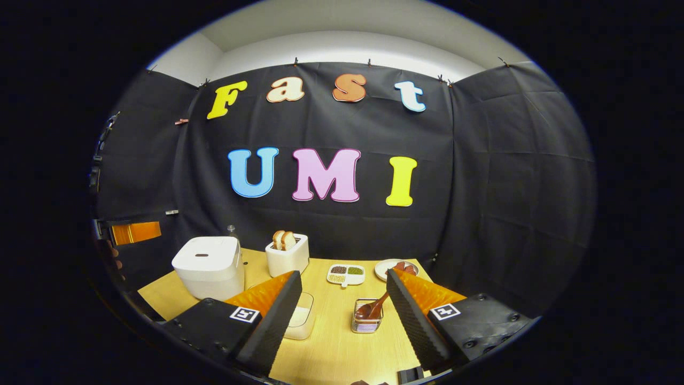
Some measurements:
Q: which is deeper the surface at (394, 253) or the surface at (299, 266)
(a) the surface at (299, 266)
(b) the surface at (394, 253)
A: b
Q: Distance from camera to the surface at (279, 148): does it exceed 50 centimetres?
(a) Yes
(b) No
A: a
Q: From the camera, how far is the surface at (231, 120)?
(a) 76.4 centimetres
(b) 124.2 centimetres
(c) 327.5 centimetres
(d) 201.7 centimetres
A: a
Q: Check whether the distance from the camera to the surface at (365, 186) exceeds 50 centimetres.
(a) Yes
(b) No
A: a
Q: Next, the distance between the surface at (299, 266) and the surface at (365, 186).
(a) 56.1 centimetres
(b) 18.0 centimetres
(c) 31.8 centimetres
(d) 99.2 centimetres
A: a
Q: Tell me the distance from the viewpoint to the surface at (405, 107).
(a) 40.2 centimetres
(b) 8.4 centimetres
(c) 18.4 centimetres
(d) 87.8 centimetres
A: d
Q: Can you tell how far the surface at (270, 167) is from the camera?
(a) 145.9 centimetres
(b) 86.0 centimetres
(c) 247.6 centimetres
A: b
